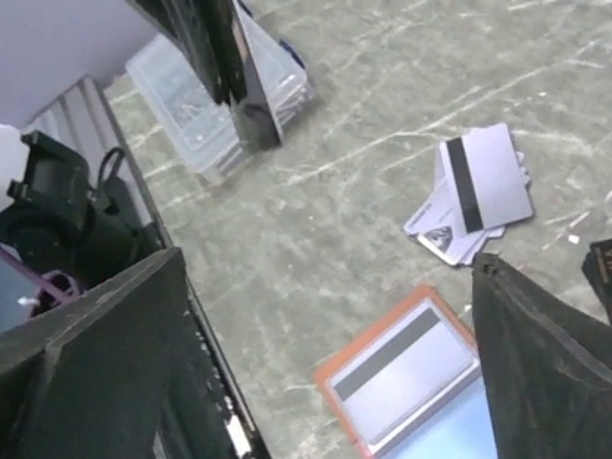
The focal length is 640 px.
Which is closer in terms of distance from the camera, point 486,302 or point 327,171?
point 486,302

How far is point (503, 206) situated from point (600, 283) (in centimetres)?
8.7

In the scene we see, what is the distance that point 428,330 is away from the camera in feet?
1.41

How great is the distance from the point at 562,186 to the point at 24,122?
25.66 inches

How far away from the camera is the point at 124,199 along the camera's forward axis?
651mm

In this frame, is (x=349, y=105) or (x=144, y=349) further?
(x=349, y=105)

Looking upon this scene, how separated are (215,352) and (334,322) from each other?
10.9cm

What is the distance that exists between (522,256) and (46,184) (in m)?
0.35

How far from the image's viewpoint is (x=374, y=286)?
477 millimetres

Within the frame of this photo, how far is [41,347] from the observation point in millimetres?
92

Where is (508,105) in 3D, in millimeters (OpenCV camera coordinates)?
(161, -99, 492)

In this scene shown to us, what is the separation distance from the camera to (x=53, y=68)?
770 mm

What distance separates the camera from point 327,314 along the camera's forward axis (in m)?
0.48

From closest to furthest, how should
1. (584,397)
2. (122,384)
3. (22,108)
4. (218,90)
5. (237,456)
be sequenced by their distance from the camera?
(584,397), (122,384), (218,90), (237,456), (22,108)

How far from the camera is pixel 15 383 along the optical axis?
8.1 cm

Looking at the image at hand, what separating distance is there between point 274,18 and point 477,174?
32.6 centimetres

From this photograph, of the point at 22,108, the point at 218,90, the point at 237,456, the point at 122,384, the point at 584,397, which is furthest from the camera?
the point at 22,108

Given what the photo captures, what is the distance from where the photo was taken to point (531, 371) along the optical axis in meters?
0.10

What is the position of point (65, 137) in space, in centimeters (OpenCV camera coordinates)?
(-27.8, -10.8, 75.3)

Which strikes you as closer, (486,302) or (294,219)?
(486,302)

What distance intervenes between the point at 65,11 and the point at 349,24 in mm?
337

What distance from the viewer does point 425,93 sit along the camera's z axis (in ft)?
1.76

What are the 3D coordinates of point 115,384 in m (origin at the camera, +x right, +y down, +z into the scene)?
(-0.031, 0.026, 0.110)
